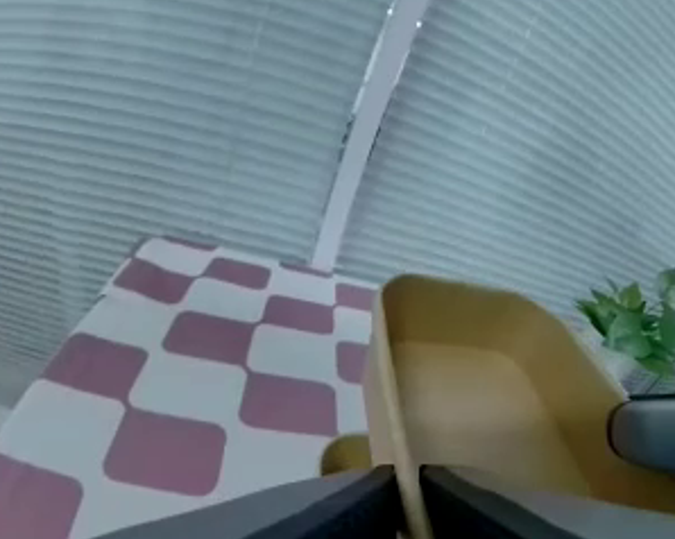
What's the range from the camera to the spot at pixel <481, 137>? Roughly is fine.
46 cm
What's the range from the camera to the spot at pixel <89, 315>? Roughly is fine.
32 cm
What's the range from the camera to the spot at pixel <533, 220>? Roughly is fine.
51 cm
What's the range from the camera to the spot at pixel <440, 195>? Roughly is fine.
50 cm
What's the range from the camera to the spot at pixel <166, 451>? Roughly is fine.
22 cm
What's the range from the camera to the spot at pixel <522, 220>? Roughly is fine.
52 cm
